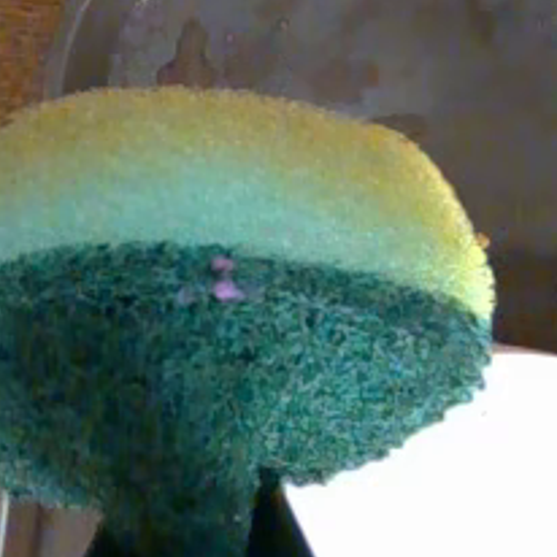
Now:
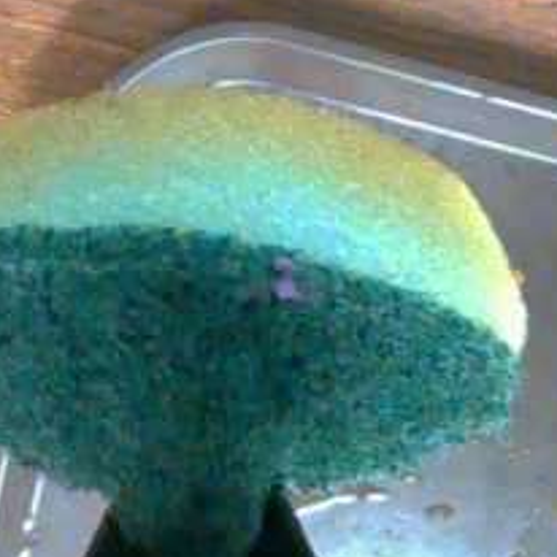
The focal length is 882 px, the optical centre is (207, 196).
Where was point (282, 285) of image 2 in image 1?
moved
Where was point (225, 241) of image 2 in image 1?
moved
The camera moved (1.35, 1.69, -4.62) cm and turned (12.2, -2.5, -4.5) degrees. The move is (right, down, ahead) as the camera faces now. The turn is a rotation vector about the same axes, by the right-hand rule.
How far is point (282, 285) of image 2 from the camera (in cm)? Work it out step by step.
Match in image 1: it moved, so can't triangulate
Depth by eye ≈ 6.9 cm
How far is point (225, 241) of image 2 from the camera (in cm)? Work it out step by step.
Match in image 1: it moved, so can't triangulate
Depth by eye ≈ 6.7 cm
